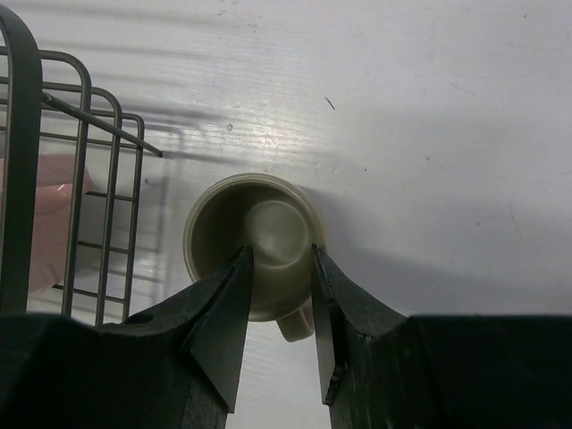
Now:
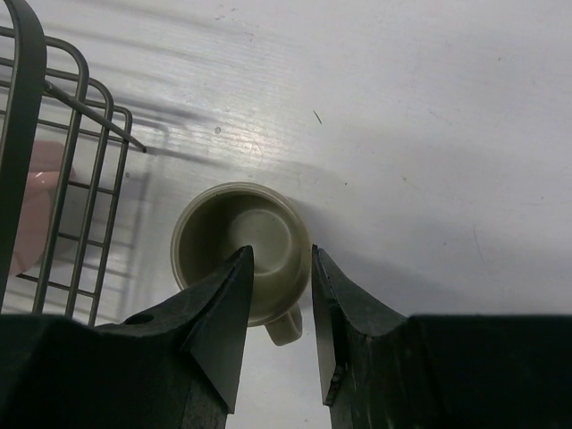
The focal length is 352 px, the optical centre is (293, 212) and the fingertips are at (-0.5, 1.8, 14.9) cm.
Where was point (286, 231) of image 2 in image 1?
[302, 221]
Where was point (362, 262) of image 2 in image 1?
[384, 250]
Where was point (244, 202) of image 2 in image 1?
[258, 194]
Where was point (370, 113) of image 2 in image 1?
[385, 92]
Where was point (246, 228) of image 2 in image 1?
[261, 220]
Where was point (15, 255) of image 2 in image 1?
[48, 267]
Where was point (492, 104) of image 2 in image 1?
[521, 67]
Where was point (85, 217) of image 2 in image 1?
[105, 226]
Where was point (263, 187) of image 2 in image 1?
[274, 177]
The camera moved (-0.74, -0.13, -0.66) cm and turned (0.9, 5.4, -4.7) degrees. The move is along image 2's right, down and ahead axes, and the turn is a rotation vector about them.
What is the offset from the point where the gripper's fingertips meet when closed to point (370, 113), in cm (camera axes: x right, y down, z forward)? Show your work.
Same point in image 1: (385, 92)
Lens distortion: small
Corrected for the turn = (385, 92) rotated by (-0.9, -5.4, 4.7) degrees = (359, 107)
Parallax in x = 359 - 370 = -11 px
Pixels from centre = 359 - 293 = 66 px
Depth = (focal length * move right - pixels from centre * move ahead) / parallax = (352 * (-0.74) - 66 * (-0.66)) / (-11) = (-260.48 - (-43.56)) / (-11) = -216.92 / (-11) = 19.7 cm
Right of the camera = (x - centre x) * depth / focal length = (370 - 293) * 19.7 / 352 = 4.3 cm
Down from the camera = (y - centre y) * depth / focal length = (113 - 212) * 19.7 / 352 = -5.5 cm
From the fingertips = (right, down, depth) - fingertips = (4.3, -5.5, 19.7) - (-0.5, 1.8, 14.9) = (4.8, -7.3, 4.8) cm
Would closing now pinch that exact spot? no
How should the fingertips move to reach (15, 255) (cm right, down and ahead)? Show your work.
Same point in image 1: (48, 267)
Lens distortion: small
Corrected for the turn = (48, 267) rotated by (-0.9, -5.4, 4.7) degrees = (-10, 254)
Parallax in x = -10 - 15 = -25 px
Pixels from centre = -10 - 293 = -303 px
Depth = (focal length * move right - pixels from centre * move ahead) / parallax = (352 * (-0.74) - (-303) * (-0.66)) / (-25) = (-260.48 - 199.98) / (-25) = -460.46 / (-25) = 18.4 cm
Right of the camera: about -14.7 cm
Down from the camera: about 2.3 cm
From the fingertips = (right, down, depth) - fingertips = (-14.7, 2.3, 18.4) - (-0.5, 1.8, 14.9) = (-14.2, 0.5, 3.5) cm
Would closing now pinch that exact spot? no
